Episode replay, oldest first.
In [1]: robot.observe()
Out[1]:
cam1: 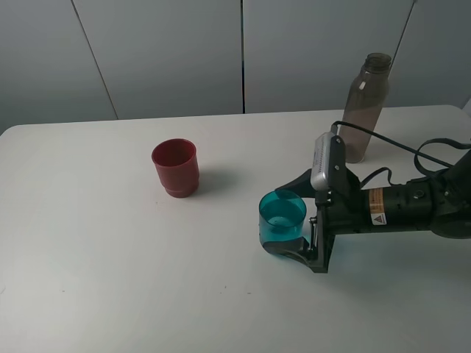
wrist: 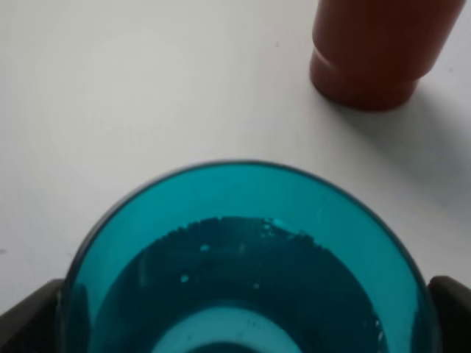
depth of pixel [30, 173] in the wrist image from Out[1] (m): 0.214
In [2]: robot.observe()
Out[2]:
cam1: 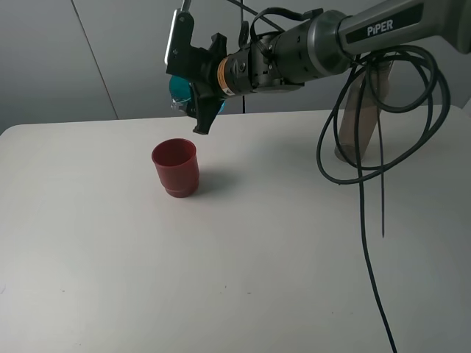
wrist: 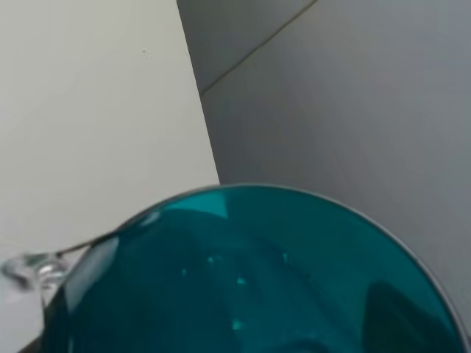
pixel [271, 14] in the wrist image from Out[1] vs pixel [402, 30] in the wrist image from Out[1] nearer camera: pixel [402, 30] in the wrist image from Out[1]
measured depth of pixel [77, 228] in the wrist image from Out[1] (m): 0.197
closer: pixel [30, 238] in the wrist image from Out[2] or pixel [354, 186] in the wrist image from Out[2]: pixel [30, 238] in the wrist image from Out[2]
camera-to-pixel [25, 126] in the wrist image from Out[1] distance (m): 0.233
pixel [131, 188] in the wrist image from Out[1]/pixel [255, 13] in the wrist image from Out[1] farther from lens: pixel [255, 13] in the wrist image from Out[1]
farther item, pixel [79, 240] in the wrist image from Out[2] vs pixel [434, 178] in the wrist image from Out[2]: pixel [434, 178] in the wrist image from Out[2]
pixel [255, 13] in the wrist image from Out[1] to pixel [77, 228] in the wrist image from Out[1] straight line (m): 0.202
